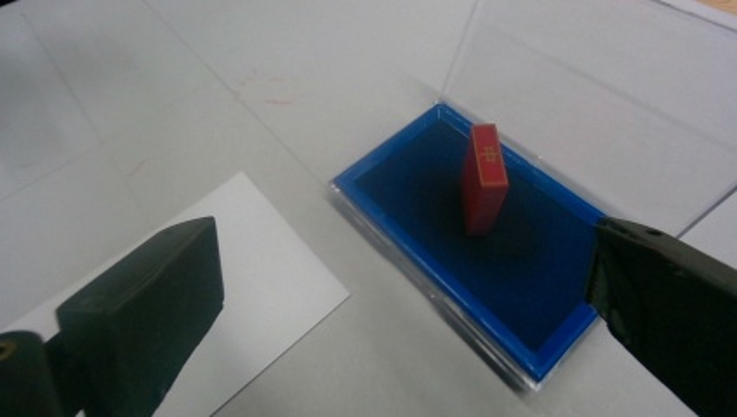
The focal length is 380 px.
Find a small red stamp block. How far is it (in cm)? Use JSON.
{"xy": [482, 178], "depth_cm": 14.6}
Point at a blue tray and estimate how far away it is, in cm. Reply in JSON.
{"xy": [409, 186], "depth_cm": 19.8}
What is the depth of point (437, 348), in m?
0.170
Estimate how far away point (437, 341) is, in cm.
17.2
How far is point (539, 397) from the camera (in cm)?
15.7
